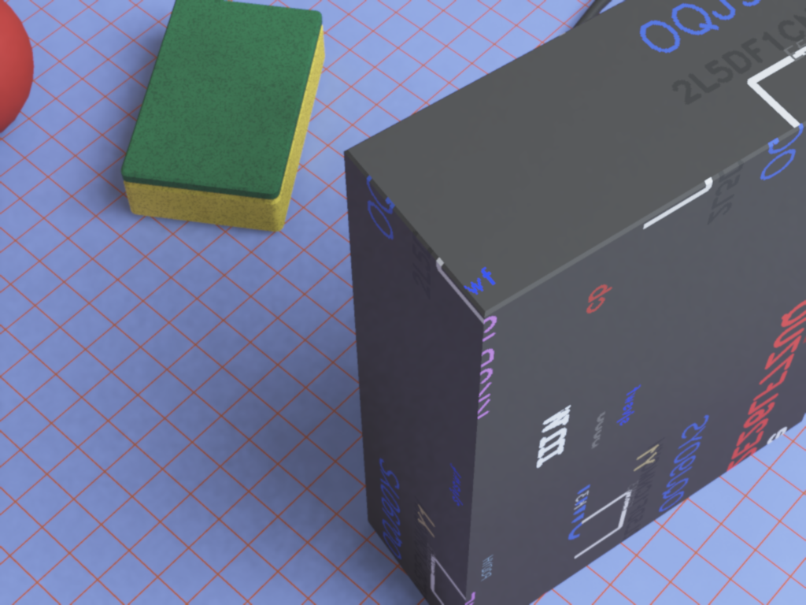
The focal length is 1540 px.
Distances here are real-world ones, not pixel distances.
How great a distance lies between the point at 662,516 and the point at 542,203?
225 mm

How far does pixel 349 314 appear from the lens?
1.998 feet

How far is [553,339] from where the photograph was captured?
38.6 centimetres

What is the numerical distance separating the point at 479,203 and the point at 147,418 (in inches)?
9.96

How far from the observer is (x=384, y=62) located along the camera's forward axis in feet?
2.231

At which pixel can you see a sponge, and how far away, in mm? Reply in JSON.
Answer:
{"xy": [226, 114], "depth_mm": 628}

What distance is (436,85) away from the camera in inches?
26.48

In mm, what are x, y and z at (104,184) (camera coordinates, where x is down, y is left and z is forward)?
(-49, 125, 645)

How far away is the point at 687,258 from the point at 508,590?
162 mm

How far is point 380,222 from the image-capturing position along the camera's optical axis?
382 mm

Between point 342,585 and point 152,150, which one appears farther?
point 152,150

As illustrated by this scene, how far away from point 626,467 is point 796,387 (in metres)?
0.086

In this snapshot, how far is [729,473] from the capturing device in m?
0.570

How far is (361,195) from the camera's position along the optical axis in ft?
1.261

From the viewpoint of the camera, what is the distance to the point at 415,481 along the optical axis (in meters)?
0.476

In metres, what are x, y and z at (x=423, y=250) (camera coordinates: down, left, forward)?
(-0.012, -0.005, 0.365)

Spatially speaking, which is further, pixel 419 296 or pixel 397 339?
pixel 397 339
